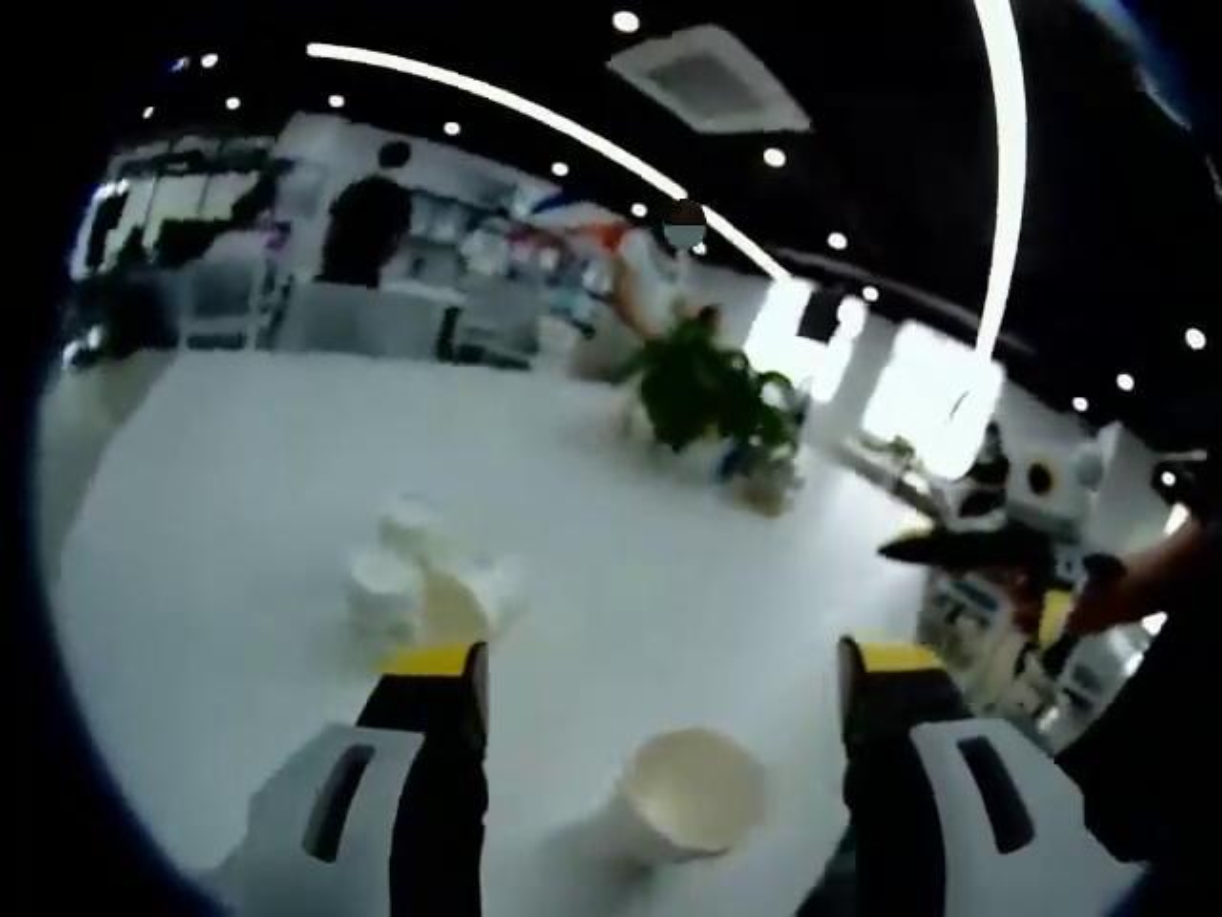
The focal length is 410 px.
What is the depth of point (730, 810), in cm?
15.3
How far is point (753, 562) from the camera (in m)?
0.604
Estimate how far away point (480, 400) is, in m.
0.812
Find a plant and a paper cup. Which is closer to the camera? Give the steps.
Plant: pixel (701, 390), depth ≈ 73.5 cm
Paper cup: pixel (690, 791), depth ≈ 16.0 cm
Comparison: 16.0 < 73.5
Closer: paper cup
